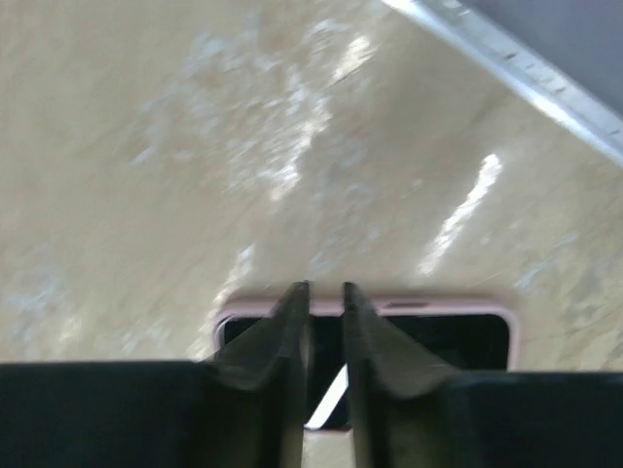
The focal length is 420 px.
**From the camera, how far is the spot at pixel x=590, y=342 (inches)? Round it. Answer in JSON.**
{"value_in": 8}

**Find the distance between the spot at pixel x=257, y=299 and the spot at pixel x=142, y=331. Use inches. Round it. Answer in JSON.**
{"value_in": 3}

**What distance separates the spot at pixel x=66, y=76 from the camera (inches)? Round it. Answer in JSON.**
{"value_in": 8}

